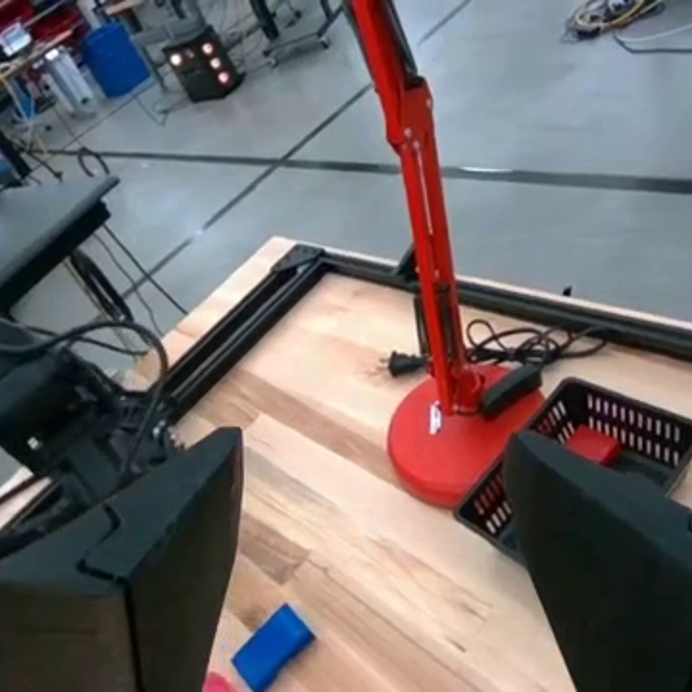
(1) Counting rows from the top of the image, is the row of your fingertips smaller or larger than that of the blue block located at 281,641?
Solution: smaller
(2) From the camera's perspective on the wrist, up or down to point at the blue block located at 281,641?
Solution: down
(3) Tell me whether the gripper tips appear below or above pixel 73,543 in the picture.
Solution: above
